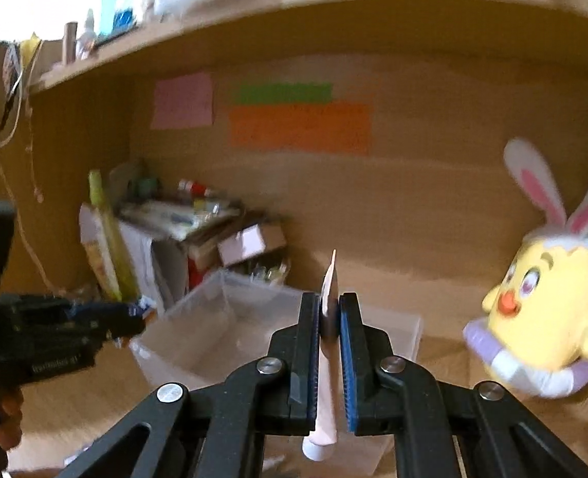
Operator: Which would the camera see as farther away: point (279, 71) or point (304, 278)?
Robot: Point (304, 278).
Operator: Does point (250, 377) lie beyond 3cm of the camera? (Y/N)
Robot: Y.
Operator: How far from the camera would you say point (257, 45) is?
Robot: 27.2cm.
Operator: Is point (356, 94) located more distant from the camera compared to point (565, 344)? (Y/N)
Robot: Y.
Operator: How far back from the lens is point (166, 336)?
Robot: 31.5cm.
